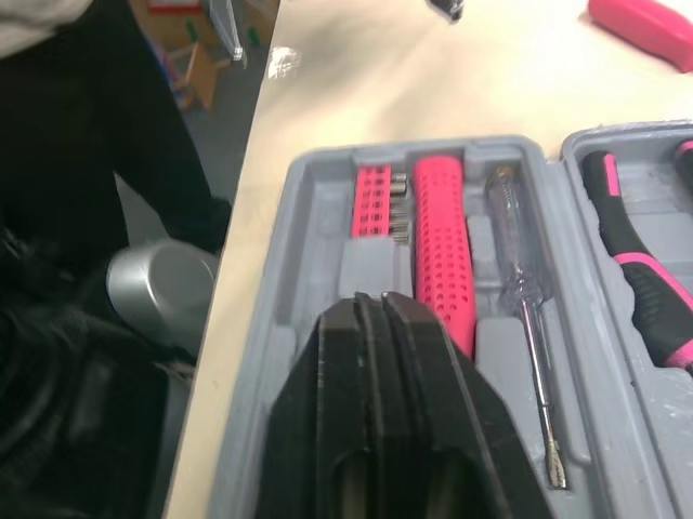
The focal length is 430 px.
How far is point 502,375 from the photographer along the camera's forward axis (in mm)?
138

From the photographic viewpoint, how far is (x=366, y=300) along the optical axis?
0.086m

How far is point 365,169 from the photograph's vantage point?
20.7 centimetres

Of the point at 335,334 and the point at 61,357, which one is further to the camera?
the point at 61,357

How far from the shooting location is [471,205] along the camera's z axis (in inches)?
7.53

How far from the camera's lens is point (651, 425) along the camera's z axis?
0.396ft

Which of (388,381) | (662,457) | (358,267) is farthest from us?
(358,267)

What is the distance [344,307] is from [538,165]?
14.0 cm

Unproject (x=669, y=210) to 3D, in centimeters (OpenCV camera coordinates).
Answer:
(13.0, -2.0, 17.1)

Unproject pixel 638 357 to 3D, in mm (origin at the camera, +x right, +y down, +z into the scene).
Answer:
(92, 31, 134)

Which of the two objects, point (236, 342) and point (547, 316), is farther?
point (236, 342)

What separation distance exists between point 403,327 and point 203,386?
122 millimetres

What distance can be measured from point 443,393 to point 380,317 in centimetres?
2.0

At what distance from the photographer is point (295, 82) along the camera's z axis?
0.296 metres

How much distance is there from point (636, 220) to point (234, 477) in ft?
0.580

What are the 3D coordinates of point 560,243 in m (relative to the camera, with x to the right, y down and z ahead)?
(0.080, -0.006, 0.159)

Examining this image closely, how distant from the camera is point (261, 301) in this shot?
0.553ft

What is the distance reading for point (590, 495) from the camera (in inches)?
4.59

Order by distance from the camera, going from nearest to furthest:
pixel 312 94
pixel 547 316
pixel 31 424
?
pixel 547 316 < pixel 31 424 < pixel 312 94

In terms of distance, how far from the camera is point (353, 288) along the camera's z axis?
16.6 cm

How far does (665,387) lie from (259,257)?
0.535ft

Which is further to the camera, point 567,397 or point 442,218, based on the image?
point 442,218

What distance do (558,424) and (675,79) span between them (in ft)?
0.716
